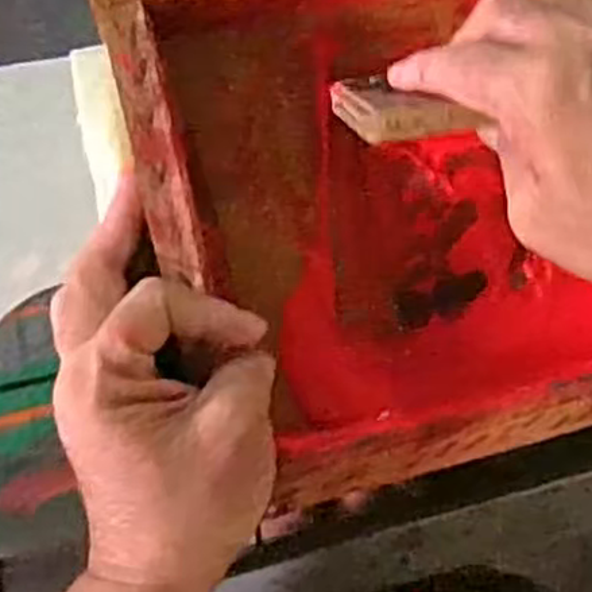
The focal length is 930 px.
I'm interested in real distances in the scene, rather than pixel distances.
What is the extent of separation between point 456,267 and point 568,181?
15.0cm

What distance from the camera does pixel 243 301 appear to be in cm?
45.0

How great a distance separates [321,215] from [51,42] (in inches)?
5.94

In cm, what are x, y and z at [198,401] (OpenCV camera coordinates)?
(-3.7, 4.0, 37.3)

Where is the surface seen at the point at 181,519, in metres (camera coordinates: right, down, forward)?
(-0.042, 0.083, 0.364)

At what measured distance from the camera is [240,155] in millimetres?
442

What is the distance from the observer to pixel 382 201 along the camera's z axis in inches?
17.88

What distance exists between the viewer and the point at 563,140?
0.996 ft

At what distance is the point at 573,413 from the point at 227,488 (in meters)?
0.16

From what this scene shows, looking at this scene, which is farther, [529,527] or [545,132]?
[529,527]

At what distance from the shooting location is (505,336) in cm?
45.0

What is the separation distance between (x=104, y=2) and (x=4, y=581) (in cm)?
26.8

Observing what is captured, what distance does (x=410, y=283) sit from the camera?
1.496 feet

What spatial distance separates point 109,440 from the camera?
0.37m

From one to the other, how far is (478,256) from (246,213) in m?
0.12

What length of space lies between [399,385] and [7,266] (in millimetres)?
191

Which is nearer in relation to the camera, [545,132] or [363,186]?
[545,132]

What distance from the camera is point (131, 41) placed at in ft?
1.33

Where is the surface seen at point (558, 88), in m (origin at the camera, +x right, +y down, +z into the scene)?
(0.089, -0.070, 0.301)

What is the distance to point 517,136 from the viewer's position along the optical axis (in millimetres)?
317
